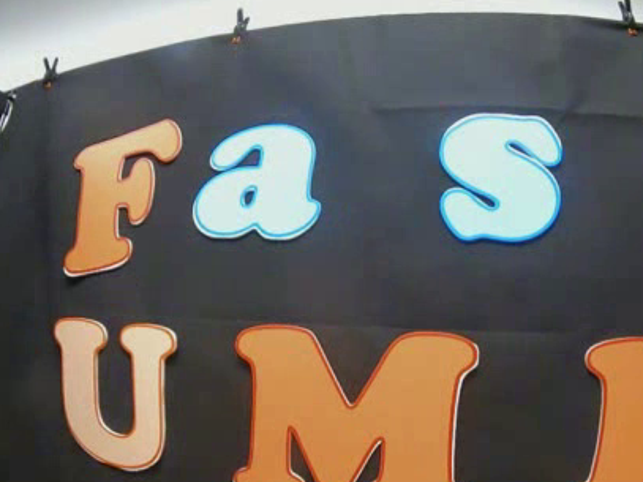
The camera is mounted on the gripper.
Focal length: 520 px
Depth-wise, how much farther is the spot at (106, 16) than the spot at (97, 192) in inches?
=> 14.9
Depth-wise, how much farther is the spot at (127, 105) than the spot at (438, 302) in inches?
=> 14.5
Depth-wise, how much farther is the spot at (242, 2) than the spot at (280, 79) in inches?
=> 11.9
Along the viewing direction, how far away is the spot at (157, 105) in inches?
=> 43.5
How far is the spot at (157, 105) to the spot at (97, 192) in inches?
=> 10.1
